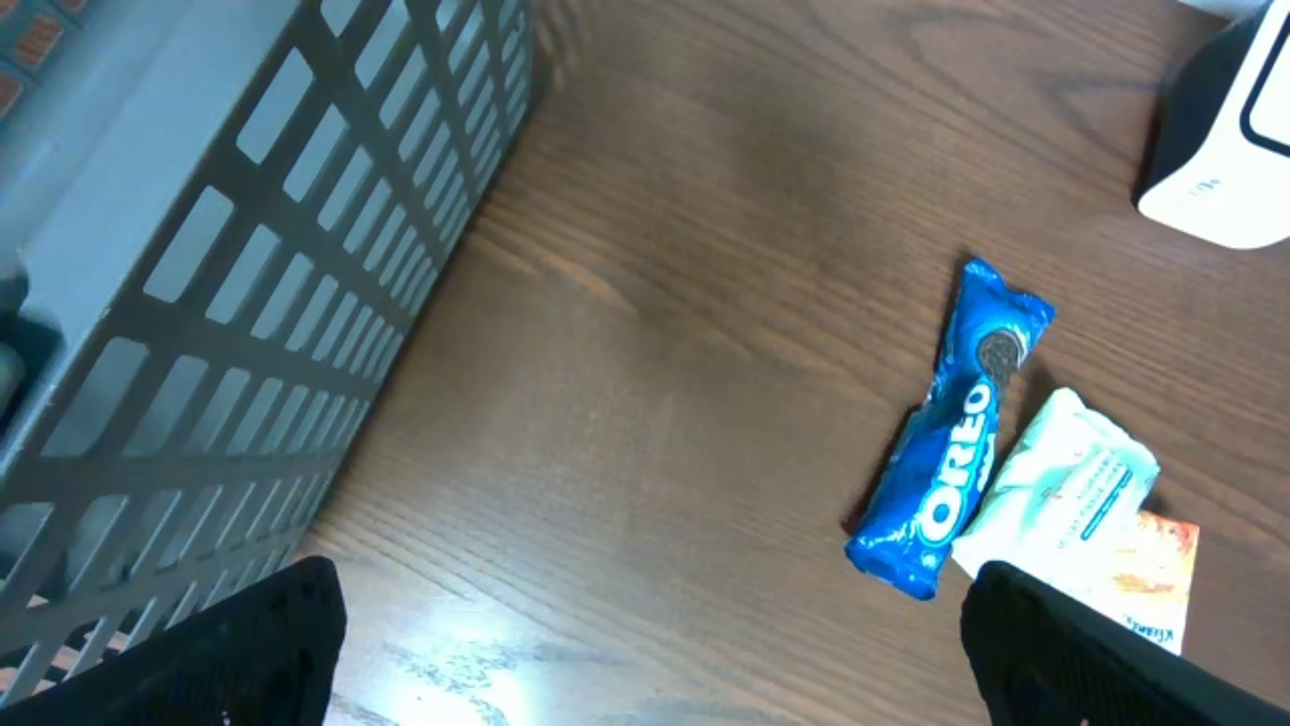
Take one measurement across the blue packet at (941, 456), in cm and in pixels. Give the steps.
Physical size: about 18.0 cm
Opposite edges: (888, 581), (1012, 290)
Size in the image = sqrt((1012 - 888)^2 + (581 - 290)^2) = 316 px
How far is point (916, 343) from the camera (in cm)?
39.5
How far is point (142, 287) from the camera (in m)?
0.131
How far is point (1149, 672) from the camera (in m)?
0.064
